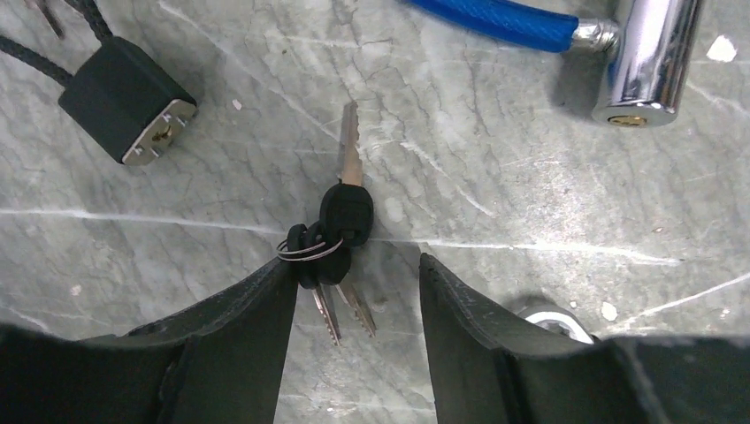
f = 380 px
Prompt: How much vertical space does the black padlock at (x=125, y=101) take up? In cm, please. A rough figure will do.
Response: 2

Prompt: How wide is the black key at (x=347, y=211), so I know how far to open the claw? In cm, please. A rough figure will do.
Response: 2

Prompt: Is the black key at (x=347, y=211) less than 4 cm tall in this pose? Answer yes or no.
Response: yes

